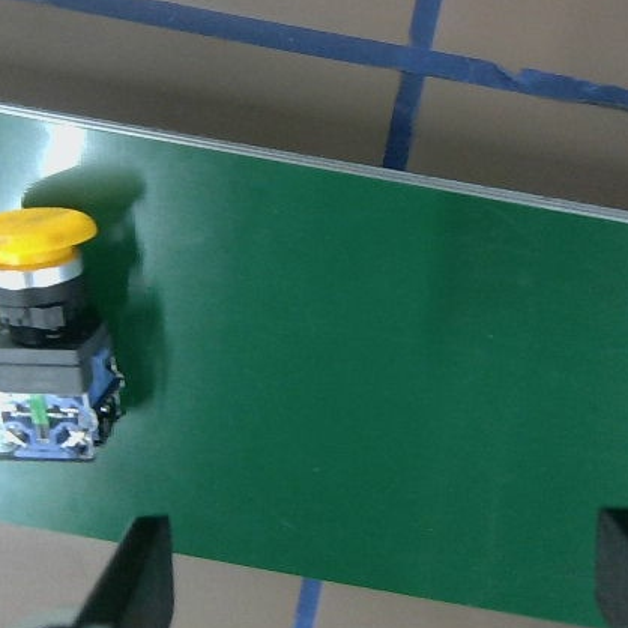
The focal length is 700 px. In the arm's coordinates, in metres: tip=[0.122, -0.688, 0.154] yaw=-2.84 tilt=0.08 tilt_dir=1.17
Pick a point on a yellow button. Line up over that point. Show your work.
Yellow button: at (29, 238)
Where the gripper would land: (374, 400)
Offset right in the image ~ -0.101 m
Offset up in the image ~ 0.062 m
Image right, in the arm's axes = (cos(yaw), sin(yaw)) = (cos(-2.84), sin(-2.84)) = (-0.955, -0.297)
Image up, in the arm's axes = (-sin(yaw), cos(yaw)) = (0.297, -0.955)
Move = offset right * image right + offset up * image up = -0.101 * (-0.955, -0.297) + 0.062 * (0.297, -0.955) = (0.115, -0.029) m
New position = tip + move = (0.122, -0.688) + (0.115, -0.029) = (0.237, -0.717) m
Length of the move = sqrt(0.115**2 + (-0.029)**2) = 0.119 m
Lined up already (within 0.02 m)? 0.119 >= 0.02, so no
